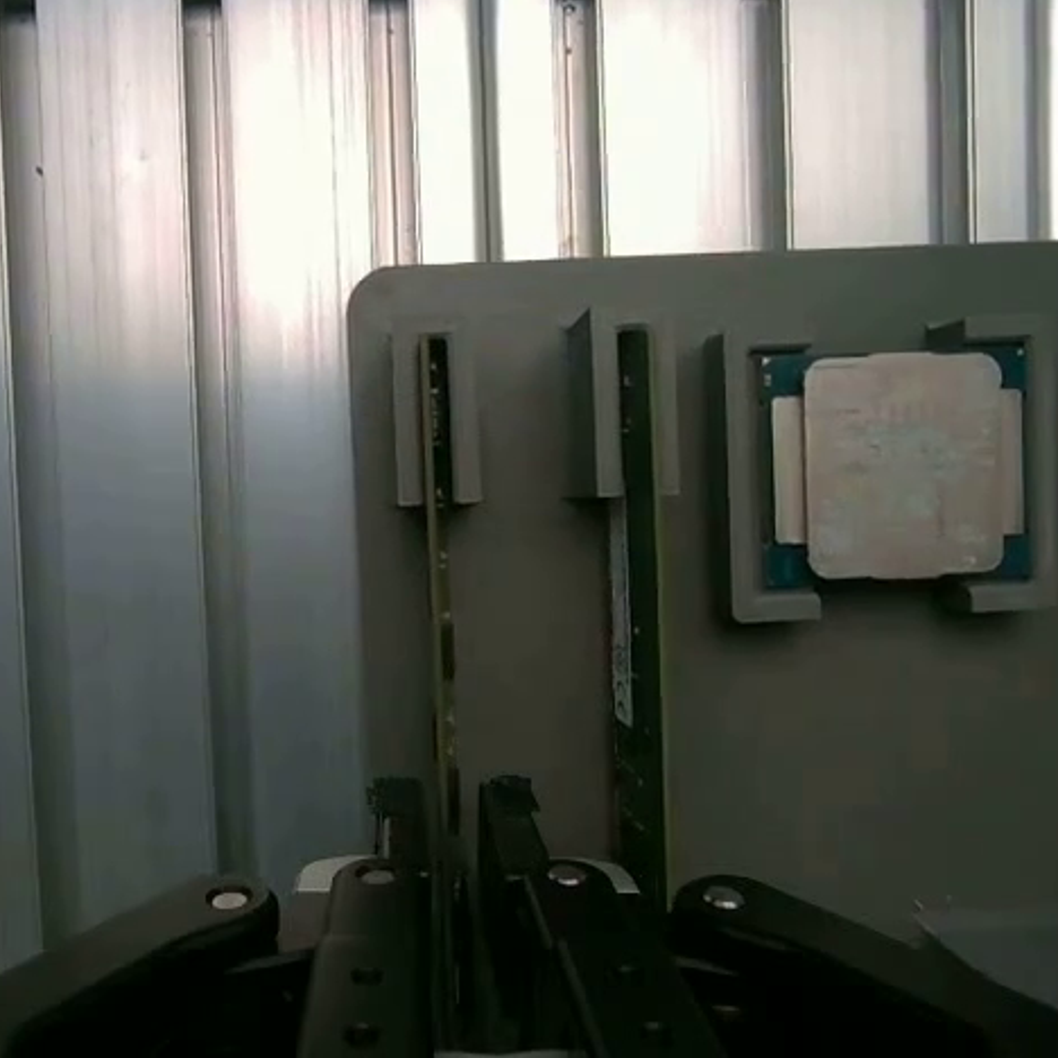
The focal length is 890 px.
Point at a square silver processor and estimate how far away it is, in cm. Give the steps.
Pixel: (905, 426)
Edge pixels: (899, 353), (910, 576)
Apparent size = √((910 − 899)² + (576 − 353)²) = 223 px
Real size ≈ 4.3 cm
Depth = focal length × real size ÷ apparent size = 890 × 4.3 ÷ 223 = 17.2 cm
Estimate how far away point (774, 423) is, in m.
0.171
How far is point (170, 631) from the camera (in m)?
0.192
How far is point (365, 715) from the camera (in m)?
0.189
